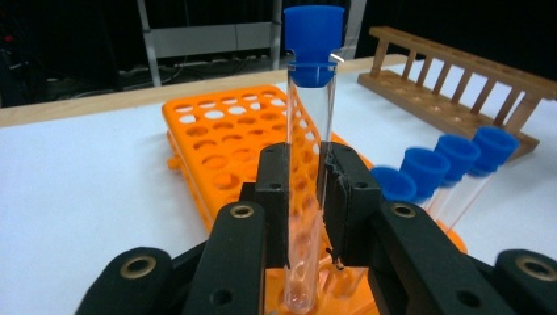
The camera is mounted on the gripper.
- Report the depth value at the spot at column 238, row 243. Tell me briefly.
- About 60 mm.
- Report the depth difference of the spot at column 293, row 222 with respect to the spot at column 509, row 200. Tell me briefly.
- I'd say -178 mm.
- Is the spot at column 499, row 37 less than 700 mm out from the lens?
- No.
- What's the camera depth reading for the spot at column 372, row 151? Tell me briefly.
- It's about 313 mm away.
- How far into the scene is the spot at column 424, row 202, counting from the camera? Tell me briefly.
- The spot at column 424, row 202 sits about 113 mm away.
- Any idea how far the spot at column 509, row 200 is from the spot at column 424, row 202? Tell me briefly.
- ~219 mm
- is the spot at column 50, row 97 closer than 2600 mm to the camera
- Yes.
